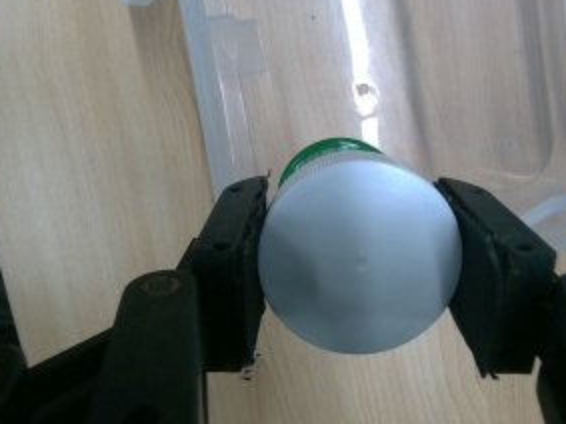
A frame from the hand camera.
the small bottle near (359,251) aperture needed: 40 millimeters.
